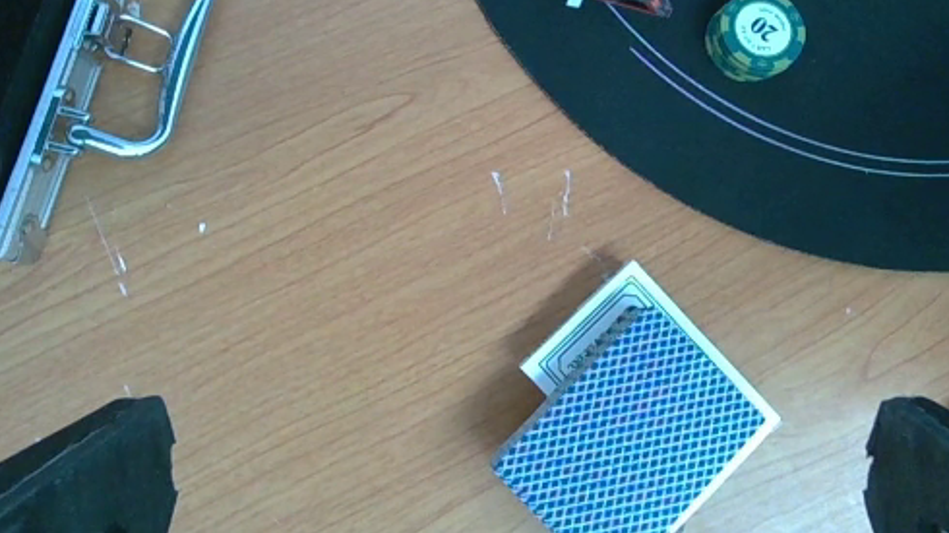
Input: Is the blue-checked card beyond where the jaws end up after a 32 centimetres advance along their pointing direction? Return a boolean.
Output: false
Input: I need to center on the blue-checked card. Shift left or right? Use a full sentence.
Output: Horizontally, the blue-checked card is offset from the gripper to the right.
